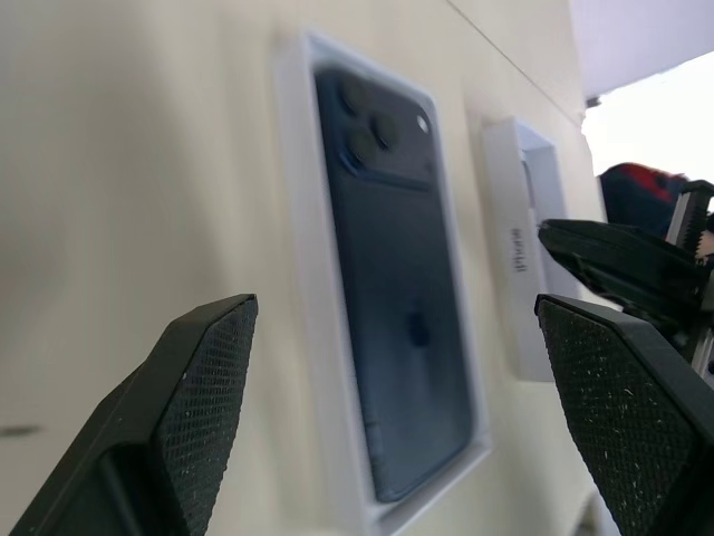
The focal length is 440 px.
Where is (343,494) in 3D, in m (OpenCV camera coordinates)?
(-0.005, 0.074, 0.144)

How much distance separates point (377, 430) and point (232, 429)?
0.253 ft

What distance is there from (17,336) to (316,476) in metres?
0.096

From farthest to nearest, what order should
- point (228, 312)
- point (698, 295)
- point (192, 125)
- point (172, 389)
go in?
point (698, 295) → point (192, 125) → point (228, 312) → point (172, 389)

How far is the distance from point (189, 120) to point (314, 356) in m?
0.085

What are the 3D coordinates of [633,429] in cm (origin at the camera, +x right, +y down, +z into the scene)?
(4.2, 2.5, 6.7)

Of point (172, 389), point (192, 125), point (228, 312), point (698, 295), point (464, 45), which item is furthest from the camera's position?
point (464, 45)

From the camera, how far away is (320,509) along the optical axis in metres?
0.143

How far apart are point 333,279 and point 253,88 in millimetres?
71

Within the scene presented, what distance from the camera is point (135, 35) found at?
0.393 ft

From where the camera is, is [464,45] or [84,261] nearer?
[84,261]

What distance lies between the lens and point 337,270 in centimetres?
15.0

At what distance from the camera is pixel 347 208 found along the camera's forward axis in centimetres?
15.9

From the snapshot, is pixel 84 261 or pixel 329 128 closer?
pixel 84 261

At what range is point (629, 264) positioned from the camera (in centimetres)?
18.5

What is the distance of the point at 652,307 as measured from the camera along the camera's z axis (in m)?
0.185

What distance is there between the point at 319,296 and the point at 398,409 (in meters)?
0.053

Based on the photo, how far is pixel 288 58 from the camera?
0.163 meters

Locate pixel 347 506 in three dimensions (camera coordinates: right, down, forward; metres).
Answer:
(-0.003, 0.078, 0.144)

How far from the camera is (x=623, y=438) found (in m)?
0.069

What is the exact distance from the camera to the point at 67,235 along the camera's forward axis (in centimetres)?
9.8

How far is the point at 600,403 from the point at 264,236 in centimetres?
10.6

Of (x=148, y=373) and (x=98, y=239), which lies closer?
(x=148, y=373)
